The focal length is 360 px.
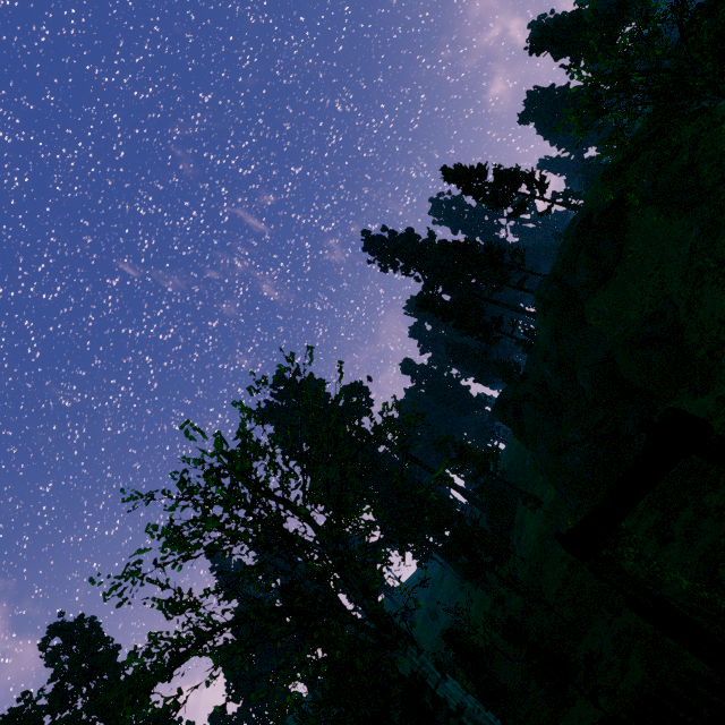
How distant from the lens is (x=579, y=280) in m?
31.5

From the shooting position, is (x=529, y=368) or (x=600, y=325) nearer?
(x=600, y=325)

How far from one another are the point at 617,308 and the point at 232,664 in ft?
317

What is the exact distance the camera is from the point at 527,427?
126 feet

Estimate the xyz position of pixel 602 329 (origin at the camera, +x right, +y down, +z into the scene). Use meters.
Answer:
(21.10, -2.94, 31.92)

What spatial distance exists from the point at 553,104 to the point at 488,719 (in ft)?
341

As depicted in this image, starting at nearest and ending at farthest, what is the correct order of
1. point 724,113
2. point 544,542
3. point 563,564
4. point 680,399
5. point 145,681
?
point 145,681 → point 680,399 → point 724,113 → point 563,564 → point 544,542

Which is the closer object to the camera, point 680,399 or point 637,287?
point 680,399

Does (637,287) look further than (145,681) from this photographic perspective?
Yes

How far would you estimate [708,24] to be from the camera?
2484cm

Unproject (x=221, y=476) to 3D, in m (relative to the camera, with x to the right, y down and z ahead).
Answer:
(-5.51, 4.45, 14.17)

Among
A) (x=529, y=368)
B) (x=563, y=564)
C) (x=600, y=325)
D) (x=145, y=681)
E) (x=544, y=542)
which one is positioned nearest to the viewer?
(x=145, y=681)

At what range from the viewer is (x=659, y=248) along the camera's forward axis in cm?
2580

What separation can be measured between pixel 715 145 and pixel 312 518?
32.8 m

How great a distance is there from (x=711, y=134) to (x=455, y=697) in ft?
112

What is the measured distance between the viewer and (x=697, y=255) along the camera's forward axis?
2150cm

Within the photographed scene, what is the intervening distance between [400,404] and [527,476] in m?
51.8

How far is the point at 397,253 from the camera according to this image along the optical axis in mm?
67500

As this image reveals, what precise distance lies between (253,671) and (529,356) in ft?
274

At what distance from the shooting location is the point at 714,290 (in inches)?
741

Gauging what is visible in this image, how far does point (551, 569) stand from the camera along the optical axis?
3200 cm

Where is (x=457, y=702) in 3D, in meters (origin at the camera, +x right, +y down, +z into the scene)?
(2.57, 9.24, 9.84)

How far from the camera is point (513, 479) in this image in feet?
223
